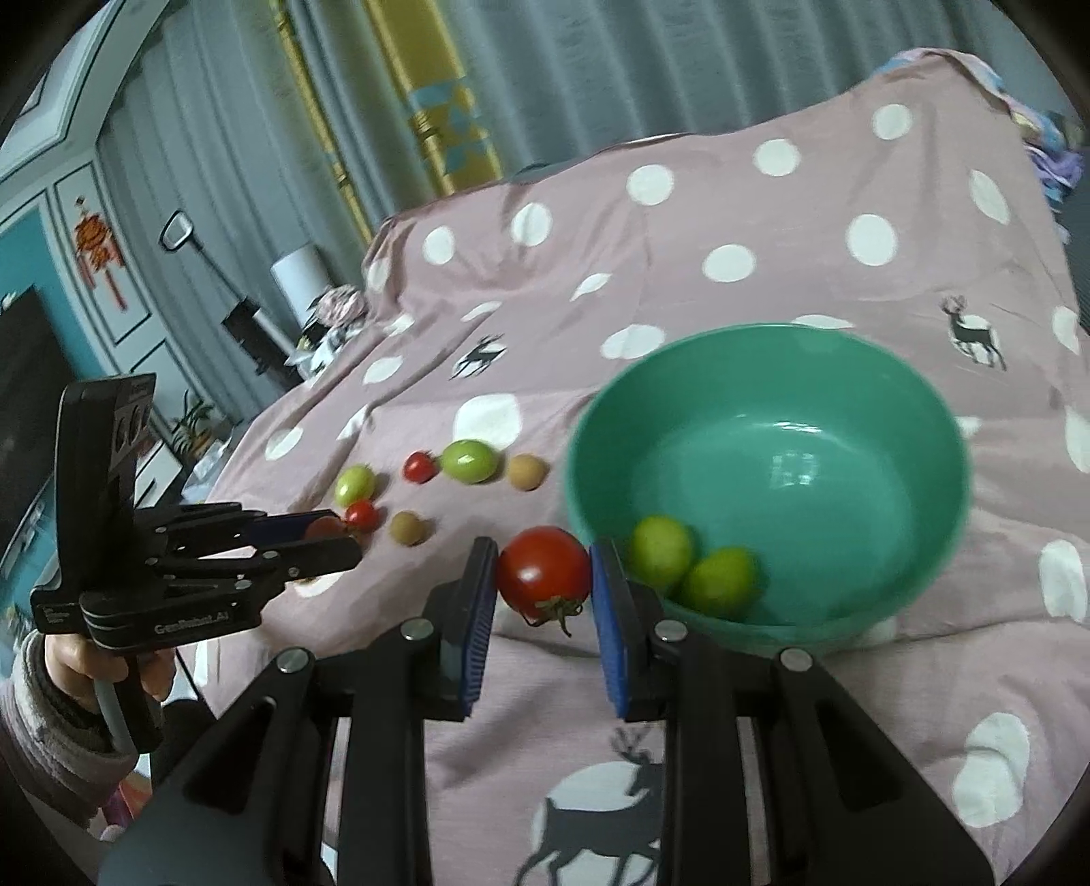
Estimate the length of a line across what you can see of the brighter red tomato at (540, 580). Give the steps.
True span ≈ 2.7 cm
Opposite edges: (522, 617), (567, 531)
Span in pixels = sqrt((567 - 522)^2 + (617 - 531)^2) = 97 px
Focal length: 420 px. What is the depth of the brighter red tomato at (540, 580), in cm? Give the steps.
Distance = focal length * true span / span in pixels = 420 * 2.7 / 97 = 11.7 cm
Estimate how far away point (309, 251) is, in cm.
110.3
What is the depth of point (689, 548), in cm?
20.4
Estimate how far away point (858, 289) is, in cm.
36.2
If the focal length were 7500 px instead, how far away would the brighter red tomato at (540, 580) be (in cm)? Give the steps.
Distance = focal length * true span / span in pixels = 7500 * 2.7 / 97 = 208.8 cm
